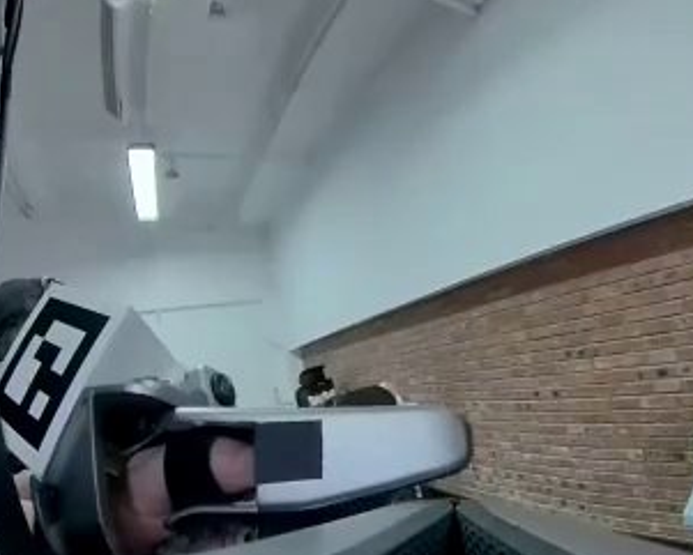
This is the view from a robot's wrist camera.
(1) please estimate depth for point x=284, y=116
Solution: 2.87 m
(2) Point x=634, y=475 — depth?
Solution: 0.97 m
(3) Guess how far point x=542, y=314 is from the lens.
Solution: 1.42 m
(4) Let me know the depth of point x=240, y=107.
Solution: 2.83 m
(5) What's the camera depth reading for point x=378, y=318?
Solution: 2.62 m
(6) Would you say point x=268, y=65 is behind point x=413, y=54, depth-wise, from the camera's view? Reply YES or NO.
Solution: YES
